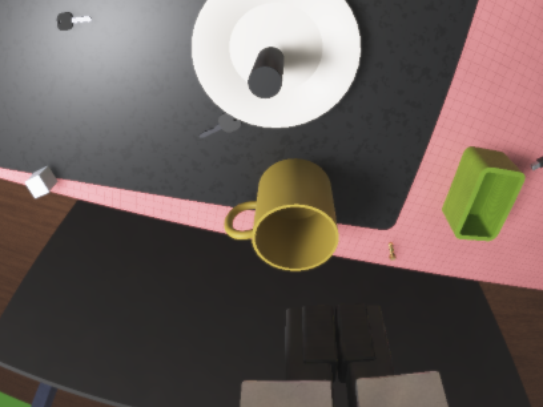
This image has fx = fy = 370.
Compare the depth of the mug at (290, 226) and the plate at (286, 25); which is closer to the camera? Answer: The plate.
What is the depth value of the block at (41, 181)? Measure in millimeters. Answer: 435mm.
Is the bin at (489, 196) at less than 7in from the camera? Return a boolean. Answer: False
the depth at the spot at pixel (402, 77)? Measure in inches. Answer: 14.5in.
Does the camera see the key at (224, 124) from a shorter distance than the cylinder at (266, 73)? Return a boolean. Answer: False
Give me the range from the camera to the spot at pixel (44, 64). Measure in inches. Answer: 14.6in.
